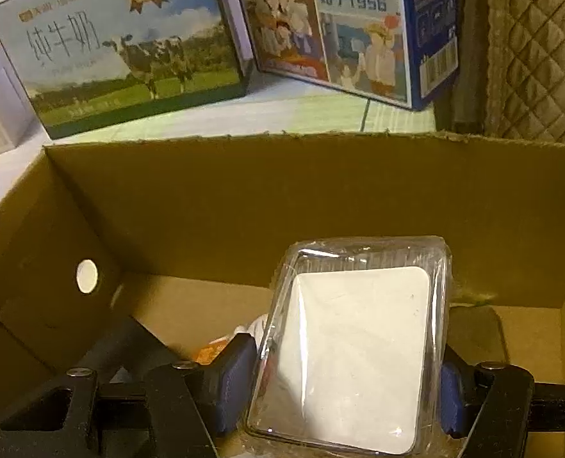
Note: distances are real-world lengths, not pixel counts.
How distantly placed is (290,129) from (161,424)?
0.408 metres

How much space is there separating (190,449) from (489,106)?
1.718 ft

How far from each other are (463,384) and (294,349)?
0.050 m

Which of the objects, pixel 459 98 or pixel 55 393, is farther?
pixel 459 98

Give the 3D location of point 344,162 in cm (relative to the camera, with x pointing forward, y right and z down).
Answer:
(22.7, 3.0, -3.2)

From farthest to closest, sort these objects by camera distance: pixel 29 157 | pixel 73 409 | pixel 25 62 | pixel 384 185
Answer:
pixel 29 157
pixel 25 62
pixel 384 185
pixel 73 409

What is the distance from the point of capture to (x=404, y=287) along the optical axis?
12.3cm

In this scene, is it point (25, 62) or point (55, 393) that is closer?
point (55, 393)

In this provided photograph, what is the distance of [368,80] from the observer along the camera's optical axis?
446mm

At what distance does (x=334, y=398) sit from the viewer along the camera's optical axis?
0.383 ft

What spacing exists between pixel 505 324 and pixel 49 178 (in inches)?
12.12

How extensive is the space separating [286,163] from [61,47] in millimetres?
386

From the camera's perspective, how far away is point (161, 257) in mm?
341

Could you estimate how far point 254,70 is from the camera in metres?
0.556

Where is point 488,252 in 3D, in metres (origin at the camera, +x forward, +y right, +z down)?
(0.242, 0.111, 0.013)

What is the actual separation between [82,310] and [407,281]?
0.276 m

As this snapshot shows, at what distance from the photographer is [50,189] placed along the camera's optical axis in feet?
0.965

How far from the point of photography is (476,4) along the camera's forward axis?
41.9cm

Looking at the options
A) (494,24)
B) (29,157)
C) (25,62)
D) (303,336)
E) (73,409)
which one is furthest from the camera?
(29,157)

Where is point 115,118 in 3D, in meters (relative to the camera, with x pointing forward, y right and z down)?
(0.544, -0.205, -0.132)

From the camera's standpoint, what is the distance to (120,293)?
14.18 inches

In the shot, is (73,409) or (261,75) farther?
(261,75)

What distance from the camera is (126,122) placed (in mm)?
546
